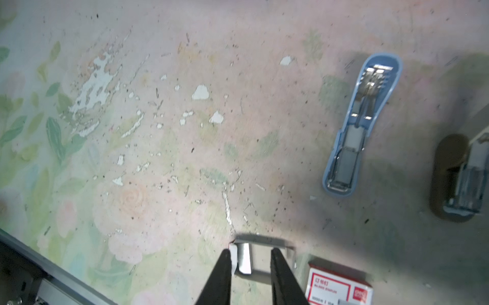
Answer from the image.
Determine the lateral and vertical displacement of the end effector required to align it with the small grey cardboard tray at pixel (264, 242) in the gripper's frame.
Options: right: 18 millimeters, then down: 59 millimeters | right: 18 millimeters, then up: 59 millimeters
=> right: 18 millimeters, then down: 59 millimeters
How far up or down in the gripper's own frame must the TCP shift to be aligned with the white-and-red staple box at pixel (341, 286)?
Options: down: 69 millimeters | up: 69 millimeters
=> down: 69 millimeters
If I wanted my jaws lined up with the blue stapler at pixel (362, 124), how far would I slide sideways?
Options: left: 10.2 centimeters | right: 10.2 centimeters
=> right: 10.2 centimeters
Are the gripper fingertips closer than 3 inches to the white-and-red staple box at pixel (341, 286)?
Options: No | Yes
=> No
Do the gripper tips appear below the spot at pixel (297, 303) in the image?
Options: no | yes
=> no
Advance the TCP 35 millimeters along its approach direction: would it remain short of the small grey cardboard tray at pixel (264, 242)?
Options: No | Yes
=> Yes
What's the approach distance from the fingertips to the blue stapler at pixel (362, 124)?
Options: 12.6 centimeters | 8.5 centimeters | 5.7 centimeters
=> 8.5 centimeters
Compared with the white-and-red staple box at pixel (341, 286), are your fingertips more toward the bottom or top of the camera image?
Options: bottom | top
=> top
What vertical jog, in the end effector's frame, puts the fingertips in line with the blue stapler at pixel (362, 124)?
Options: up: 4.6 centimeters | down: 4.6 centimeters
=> up: 4.6 centimeters
